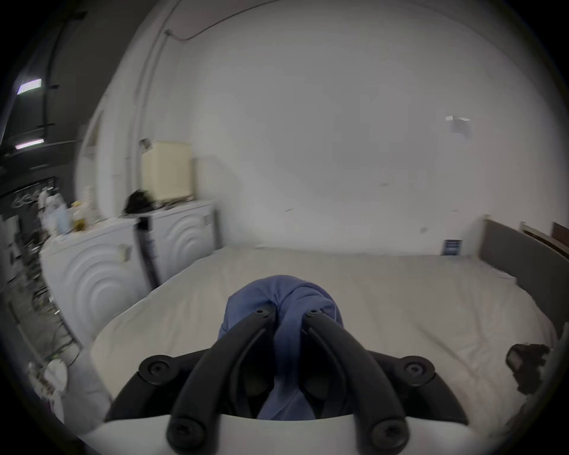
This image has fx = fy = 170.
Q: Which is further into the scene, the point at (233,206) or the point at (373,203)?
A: The point at (233,206).
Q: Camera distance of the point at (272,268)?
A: 88.2 cm.
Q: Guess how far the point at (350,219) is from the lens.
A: 107.5 cm.
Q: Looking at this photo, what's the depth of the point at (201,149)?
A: 131.3 cm.
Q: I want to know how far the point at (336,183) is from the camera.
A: 105.0 cm.
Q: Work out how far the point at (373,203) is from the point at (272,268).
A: 75.8 cm.
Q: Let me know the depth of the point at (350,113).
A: 89.5 cm.
